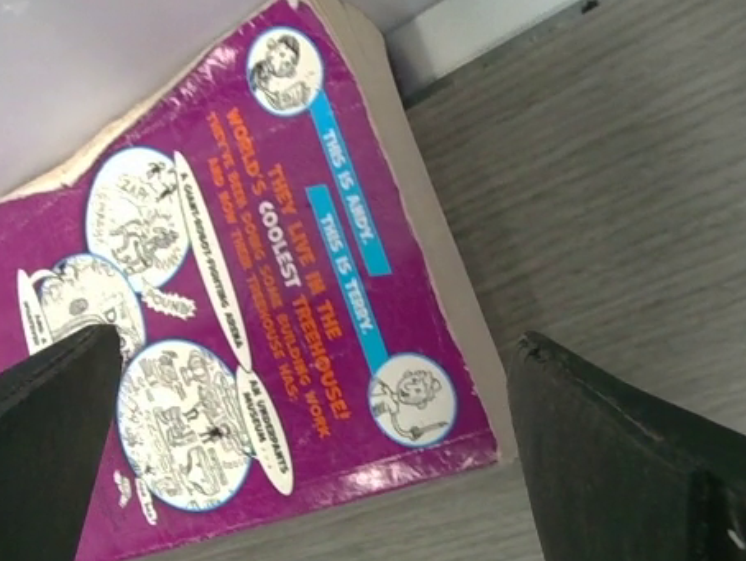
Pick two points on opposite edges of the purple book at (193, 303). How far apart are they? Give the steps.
Physical size ≈ 12.2 cm
Edges: (125, 117), (274, 520)
Size in the image = √((274 - 125)² + (520 - 117)²) = 430 px
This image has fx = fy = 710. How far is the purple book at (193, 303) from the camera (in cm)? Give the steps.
Distance = focal length × physical size / size in the image = 710 × 12.2 / 430 = 20.1 cm
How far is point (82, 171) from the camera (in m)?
0.22
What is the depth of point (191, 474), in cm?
20.8
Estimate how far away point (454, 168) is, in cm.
19.5
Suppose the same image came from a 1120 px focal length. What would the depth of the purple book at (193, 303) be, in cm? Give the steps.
Distance = focal length × physical size / size in the image = 1120 × 12.2 / 430 = 31.8 cm
